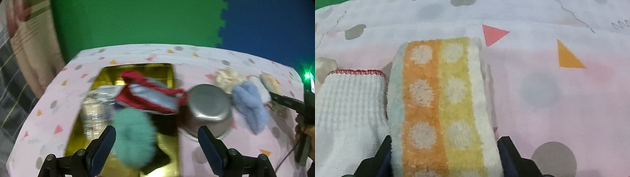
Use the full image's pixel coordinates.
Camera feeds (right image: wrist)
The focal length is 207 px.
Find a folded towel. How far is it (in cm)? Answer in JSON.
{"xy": [444, 138], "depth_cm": 10.0}
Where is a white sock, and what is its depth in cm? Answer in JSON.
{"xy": [343, 118], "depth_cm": 11.9}
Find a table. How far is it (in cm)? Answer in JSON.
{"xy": [603, 87], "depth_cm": 13.2}
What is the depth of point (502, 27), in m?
0.191
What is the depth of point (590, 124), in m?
0.117
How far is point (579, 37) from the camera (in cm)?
17.0
